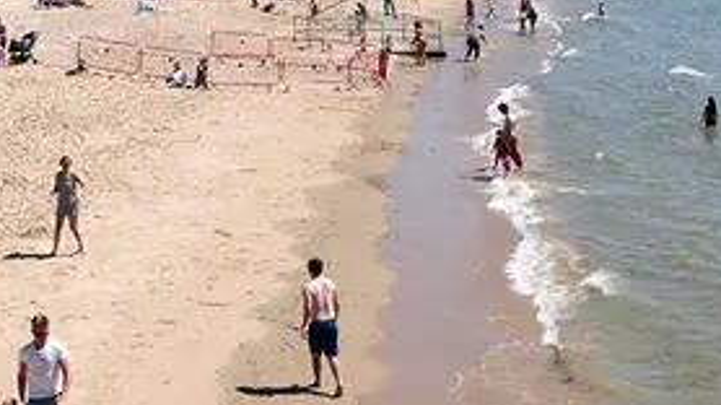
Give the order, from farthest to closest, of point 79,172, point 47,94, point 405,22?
point 405,22
point 47,94
point 79,172

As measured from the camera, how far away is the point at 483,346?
14.9 m

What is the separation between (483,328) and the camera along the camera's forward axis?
1545cm

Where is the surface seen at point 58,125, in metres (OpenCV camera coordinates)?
(-5.36, -1.41, 24.88)

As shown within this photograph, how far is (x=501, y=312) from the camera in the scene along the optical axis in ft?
52.4

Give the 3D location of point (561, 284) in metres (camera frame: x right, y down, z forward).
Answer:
(2.56, 1.05, 16.96)

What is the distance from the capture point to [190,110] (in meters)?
27.5

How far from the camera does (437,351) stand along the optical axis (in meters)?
14.6

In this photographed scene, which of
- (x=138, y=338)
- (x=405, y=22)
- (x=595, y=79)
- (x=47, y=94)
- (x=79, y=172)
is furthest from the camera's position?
(x=405, y=22)

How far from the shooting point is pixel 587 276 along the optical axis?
56.5 feet

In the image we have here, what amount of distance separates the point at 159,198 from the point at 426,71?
1620 cm

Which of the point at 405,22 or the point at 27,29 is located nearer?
the point at 27,29

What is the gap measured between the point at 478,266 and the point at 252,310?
11.6ft

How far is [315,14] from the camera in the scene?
42964mm

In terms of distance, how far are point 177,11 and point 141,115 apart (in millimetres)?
18255

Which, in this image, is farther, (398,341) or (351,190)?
(351,190)

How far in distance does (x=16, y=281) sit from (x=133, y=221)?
3.03 meters

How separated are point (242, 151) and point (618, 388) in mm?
11604

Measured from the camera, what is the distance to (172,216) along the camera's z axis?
19301 millimetres

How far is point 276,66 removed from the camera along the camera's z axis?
33700mm

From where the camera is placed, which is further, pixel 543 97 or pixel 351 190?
pixel 543 97

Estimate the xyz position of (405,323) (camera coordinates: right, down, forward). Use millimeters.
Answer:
(535, 1386, 15586)

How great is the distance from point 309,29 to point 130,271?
24.8m
